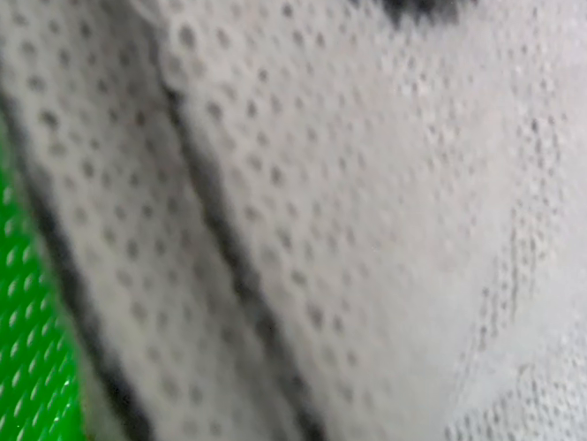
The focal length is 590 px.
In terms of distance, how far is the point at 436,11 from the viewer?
7.9 cm

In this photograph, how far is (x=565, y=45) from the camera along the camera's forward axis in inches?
3.53

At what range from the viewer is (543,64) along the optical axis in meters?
0.089

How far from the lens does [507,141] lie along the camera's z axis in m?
0.091

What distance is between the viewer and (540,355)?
0.107 m

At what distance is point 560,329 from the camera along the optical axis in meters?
0.107
